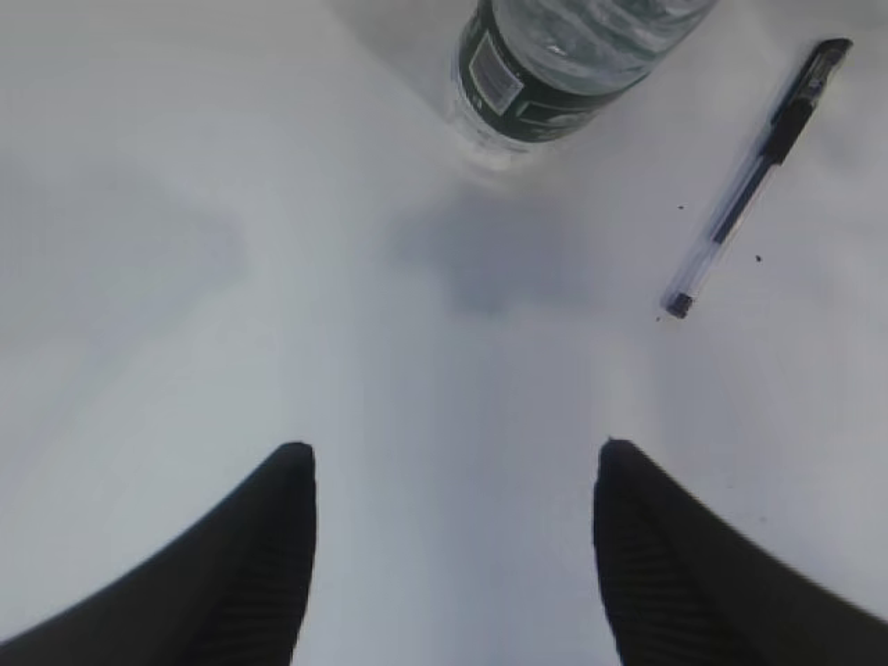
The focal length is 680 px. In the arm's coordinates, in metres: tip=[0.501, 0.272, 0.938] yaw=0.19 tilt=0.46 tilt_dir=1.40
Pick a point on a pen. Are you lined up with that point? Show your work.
Pen: pixel (794, 114)
Where the gripper would land: (382, 409)
Gap right in the picture ≈ 0.182 m
Gap up in the picture ≈ 0.131 m
Picture right, in the arm's axes = (cos(yaw), sin(yaw)) = (cos(0.19), sin(0.19)) = (0.982, 0.189)
Picture up, in the arm's axes = (-sin(yaw), cos(yaw)) = (-0.189, 0.982)
Move = gap right * picture right + gap up * picture up = 0.182 * (0.982, 0.189) + 0.131 * (-0.189, 0.982) = (0.154, 0.163) m
Target = tip + move = (0.501, 0.272) + (0.154, 0.163) = (0.655, 0.435) m
Distance to move = sqrt(0.154^2 + 0.163^2) = 0.224 m
Lined up (within 0.02 m)? 0.224 >= 0.02, so no
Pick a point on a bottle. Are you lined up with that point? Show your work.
Bottle: pixel (541, 63)
Where the gripper would land: (382, 409)
Gap right in the picture ≈ 0.038 m
Gap up in the picture ≈ 0.109 m
Picture right, in the arm's axes = (cos(yaw), sin(yaw)) = (cos(0.19), sin(0.19)) = (0.982, 0.189)
Picture up, in the arm's axes = (-sin(yaw), cos(yaw)) = (-0.189, 0.982)
Move = gap right * picture right + gap up * picture up = 0.038 * (0.982, 0.189) + 0.109 * (-0.189, 0.982) = (0.017, 0.114) m
Target = tip + move = (0.501, 0.272) + (0.017, 0.114) = (0.518, 0.386) m
Distance to move = sqrt(0.017^2 + 0.114^2) = 0.115 m
Lined up (within 0.02 m)? 0.115 >= 0.02, so no
